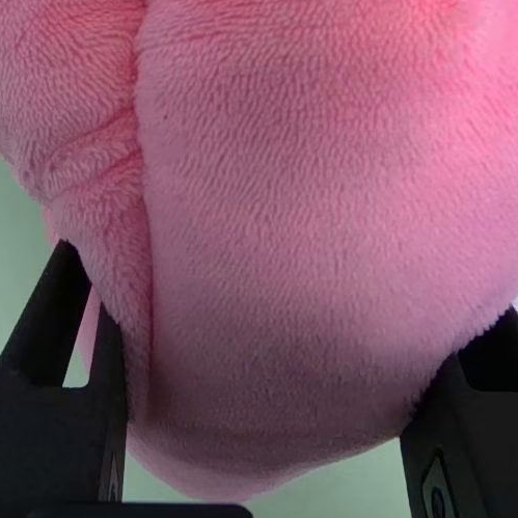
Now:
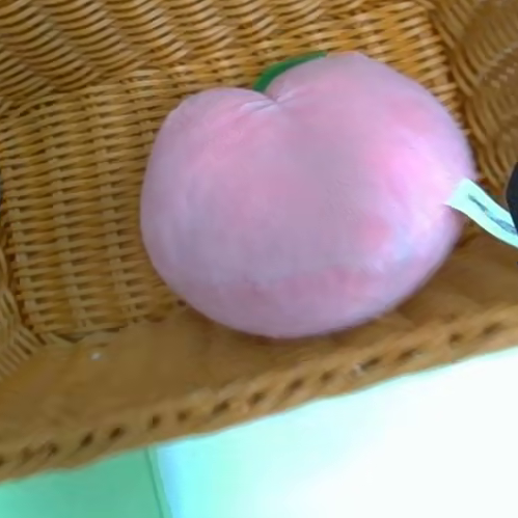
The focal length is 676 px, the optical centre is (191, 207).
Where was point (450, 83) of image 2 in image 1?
out of view
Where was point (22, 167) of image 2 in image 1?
out of view
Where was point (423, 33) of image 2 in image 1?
out of view
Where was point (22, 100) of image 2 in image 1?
out of view
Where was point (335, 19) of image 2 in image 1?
out of view
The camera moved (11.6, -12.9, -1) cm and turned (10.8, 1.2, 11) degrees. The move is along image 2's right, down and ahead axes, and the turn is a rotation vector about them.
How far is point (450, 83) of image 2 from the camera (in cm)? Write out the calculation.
Same point in image 1: out of view, so can't triangulate
Estimated depth ≈ 31.1 cm
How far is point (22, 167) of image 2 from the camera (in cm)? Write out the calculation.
Same point in image 1: out of view, so can't triangulate
Estimated depth ≈ 33.7 cm
